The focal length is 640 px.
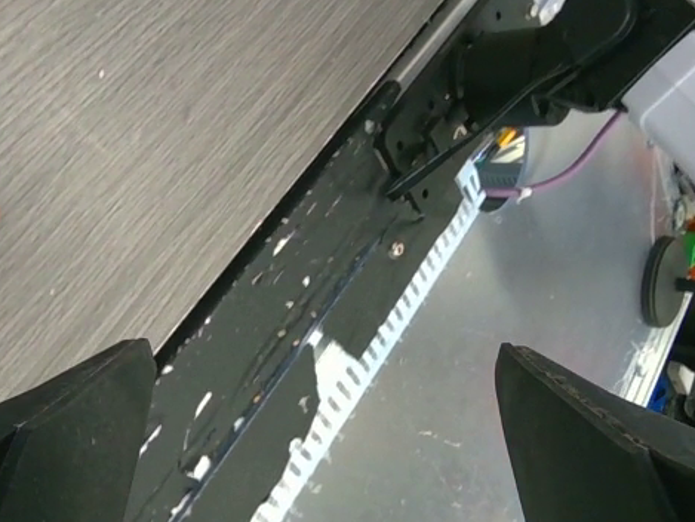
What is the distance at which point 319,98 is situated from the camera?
0.357m

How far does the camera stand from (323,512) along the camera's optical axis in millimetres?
393

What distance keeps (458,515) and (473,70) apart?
0.338 m

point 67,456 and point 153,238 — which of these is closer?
point 67,456

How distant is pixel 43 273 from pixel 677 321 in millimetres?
817

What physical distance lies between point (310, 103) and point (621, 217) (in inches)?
17.61

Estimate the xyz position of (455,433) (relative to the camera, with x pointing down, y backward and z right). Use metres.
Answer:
(0.133, -0.492, 0.083)

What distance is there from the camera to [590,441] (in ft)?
0.313

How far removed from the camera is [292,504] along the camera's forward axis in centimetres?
37.3

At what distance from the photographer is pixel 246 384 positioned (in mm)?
341

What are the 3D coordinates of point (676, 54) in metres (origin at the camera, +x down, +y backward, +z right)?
(-0.106, -0.330, 0.168)

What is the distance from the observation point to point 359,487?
1.364ft

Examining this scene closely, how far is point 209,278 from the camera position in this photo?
317 mm

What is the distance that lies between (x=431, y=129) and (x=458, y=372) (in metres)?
0.187

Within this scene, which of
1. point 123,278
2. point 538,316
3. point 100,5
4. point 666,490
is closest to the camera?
point 666,490

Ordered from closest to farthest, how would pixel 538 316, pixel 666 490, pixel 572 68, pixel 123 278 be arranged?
1. pixel 666 490
2. pixel 123 278
3. pixel 572 68
4. pixel 538 316

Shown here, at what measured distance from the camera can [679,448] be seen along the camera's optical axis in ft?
0.267

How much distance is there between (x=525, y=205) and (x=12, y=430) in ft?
1.598

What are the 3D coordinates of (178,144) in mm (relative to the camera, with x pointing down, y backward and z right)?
(-54, -297, -79)

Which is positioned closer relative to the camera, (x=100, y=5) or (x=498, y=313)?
(x=100, y=5)

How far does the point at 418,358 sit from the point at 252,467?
14.9 centimetres

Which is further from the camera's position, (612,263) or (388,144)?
(612,263)

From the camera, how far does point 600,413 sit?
0.096 m
